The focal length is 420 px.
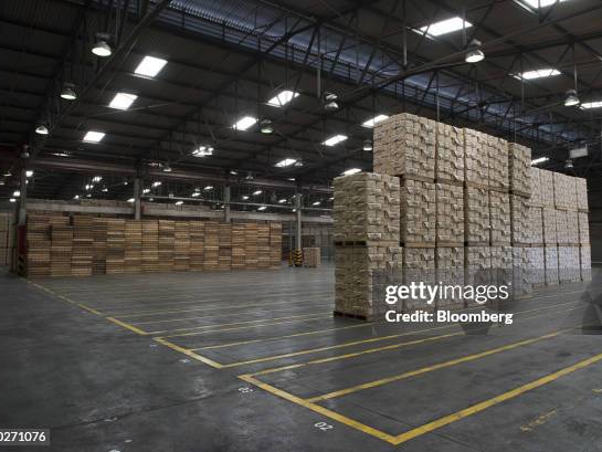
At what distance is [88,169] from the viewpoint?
23.7m

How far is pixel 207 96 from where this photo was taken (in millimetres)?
17886

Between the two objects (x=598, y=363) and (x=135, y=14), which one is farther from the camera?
(x=135, y=14)

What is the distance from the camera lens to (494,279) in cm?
1037

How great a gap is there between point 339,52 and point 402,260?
302 inches

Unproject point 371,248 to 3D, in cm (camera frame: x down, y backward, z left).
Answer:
(44, -833, -140)

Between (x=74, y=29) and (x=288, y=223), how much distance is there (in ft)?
108

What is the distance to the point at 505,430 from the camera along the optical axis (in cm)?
327

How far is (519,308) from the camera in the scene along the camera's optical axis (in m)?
9.47

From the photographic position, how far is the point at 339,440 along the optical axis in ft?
10.3

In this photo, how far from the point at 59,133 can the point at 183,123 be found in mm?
6160

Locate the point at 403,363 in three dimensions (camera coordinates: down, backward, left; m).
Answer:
(1.70, -5.22, -1.28)

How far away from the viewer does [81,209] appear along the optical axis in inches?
1002

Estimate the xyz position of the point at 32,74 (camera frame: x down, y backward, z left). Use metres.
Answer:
(-5.32, -15.11, 9.42)

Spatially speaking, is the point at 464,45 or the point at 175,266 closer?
the point at 464,45

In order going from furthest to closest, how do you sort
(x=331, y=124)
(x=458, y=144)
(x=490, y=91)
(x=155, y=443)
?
(x=331, y=124), (x=490, y=91), (x=458, y=144), (x=155, y=443)

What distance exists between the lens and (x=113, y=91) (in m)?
16.6

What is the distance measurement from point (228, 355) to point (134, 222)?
19.3 meters

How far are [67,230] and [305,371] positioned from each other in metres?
19.5

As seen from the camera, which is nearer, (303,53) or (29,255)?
(303,53)

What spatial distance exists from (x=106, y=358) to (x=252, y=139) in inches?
767

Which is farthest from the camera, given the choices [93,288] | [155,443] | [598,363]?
[93,288]

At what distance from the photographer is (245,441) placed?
3.14 metres
